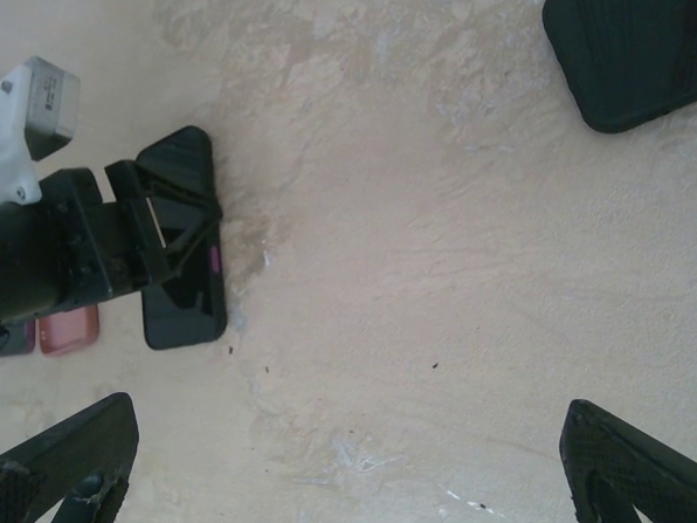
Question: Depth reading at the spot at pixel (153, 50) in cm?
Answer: 36.8 centimetres, roughly.

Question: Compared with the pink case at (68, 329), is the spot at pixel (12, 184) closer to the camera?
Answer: yes

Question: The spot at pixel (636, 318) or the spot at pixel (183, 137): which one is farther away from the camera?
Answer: The spot at pixel (183, 137) is further.

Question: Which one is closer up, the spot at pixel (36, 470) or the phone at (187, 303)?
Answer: The spot at pixel (36, 470) is closest.

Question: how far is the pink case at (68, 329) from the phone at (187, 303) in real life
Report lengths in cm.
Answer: I'd say 15.3 centimetres.

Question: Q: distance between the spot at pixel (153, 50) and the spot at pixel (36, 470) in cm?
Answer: Best guess: 37.9 centimetres.

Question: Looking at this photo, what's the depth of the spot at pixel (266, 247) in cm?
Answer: Close to 28.8 centimetres.

